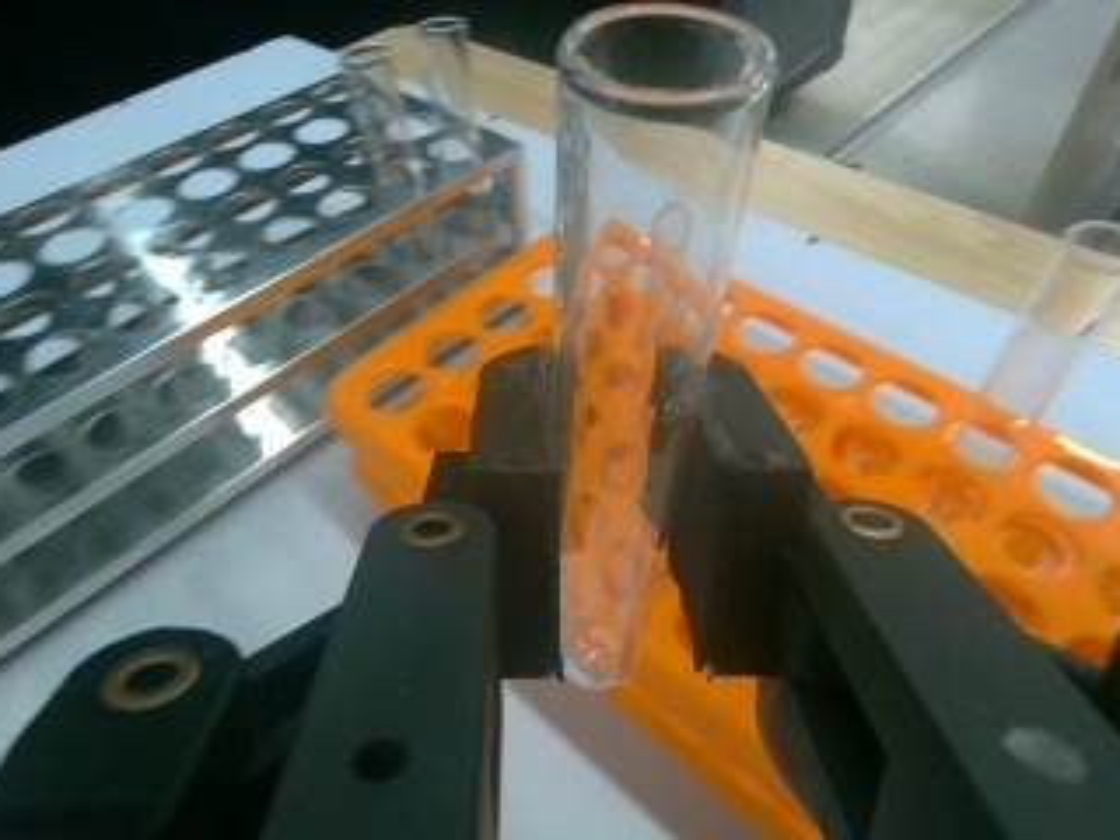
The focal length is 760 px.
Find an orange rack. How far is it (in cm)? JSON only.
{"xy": [1076, 533], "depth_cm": 17.9}
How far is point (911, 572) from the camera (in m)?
0.067
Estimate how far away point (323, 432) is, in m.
0.266
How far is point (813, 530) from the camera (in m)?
0.074
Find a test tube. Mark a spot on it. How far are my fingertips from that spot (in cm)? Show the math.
Where the fingertips would meet: at (611, 464), depth ≈ 11.2 cm
Test tube: at (1100, 257), depth ≈ 14.7 cm
Forward = object depth - fingertip depth = 14.7 - 11.2 = 3.5 cm
Right of the fingertips ≈ 9.8 cm
Down from the fingertips ≈ -3.8 cm
Distance = sqrt(forward^2 + right^2 + down^2) = sqrt(3.5^2 + 9.8^2 + (-3.8)^2) = 11.1 cm
